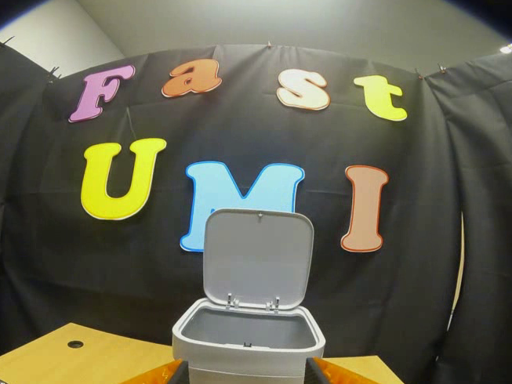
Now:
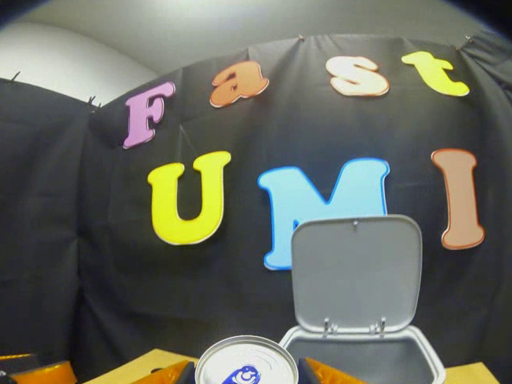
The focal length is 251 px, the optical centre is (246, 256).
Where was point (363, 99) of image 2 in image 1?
[300, 111]
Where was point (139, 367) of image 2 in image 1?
[58, 341]
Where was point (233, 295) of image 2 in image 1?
[146, 273]
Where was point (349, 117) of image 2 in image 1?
[282, 125]
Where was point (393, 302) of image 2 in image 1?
[286, 285]
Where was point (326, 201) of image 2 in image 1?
[243, 195]
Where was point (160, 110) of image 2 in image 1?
[113, 91]
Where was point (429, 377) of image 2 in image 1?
[314, 342]
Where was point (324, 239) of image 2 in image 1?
[233, 226]
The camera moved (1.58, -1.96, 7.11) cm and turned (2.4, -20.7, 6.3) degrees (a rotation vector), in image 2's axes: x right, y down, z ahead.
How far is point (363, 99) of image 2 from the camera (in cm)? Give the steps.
Same point in image 1: (300, 111)
Lens distortion: too large to triangulate
Depth by eye ≈ 52.7 cm
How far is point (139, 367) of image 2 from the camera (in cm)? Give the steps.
Same point in image 1: (58, 341)
Lens distortion: too large to triangulate
Depth by eye ≈ 68.1 cm
